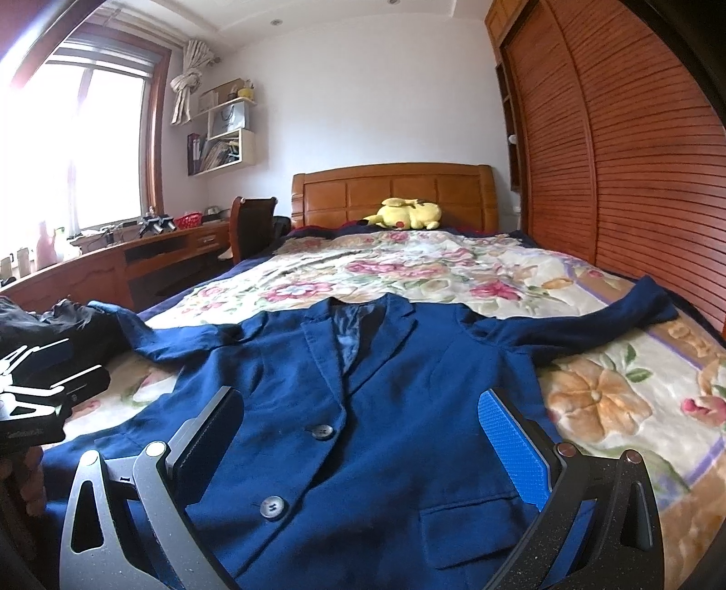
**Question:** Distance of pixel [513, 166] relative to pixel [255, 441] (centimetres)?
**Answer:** 209.6 centimetres

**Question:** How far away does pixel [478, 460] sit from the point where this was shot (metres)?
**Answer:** 0.177 metres

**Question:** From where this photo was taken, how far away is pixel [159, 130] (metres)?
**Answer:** 1.299 metres

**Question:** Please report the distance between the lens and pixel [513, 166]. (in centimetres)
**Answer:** 155.1 centimetres

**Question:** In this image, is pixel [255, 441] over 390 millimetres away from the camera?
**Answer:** No

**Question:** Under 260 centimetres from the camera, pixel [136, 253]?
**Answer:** Yes

